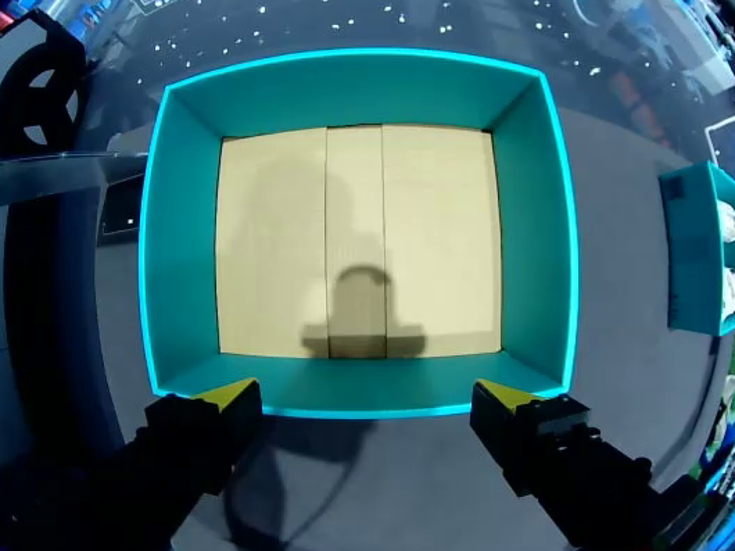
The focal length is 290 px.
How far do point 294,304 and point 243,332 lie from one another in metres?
0.077

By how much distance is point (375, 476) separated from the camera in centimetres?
33.7

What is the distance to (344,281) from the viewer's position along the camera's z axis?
332mm

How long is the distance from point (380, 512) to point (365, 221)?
0.421 m

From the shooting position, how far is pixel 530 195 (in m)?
0.256

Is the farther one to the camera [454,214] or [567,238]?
[454,214]

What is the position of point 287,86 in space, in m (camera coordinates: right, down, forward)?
(-0.080, -0.185, 0.238)

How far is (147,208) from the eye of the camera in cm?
20.2

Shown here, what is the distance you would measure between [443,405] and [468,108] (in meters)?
0.306

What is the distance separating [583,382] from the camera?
33.5cm

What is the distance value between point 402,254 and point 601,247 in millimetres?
307

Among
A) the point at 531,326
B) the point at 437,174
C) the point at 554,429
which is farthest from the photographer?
the point at 437,174

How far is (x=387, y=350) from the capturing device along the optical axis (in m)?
0.331

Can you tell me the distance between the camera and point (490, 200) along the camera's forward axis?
33.1 cm

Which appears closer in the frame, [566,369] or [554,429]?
[554,429]

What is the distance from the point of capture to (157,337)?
0.214 m

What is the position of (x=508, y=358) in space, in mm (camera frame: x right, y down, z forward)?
(160, 95, 298)
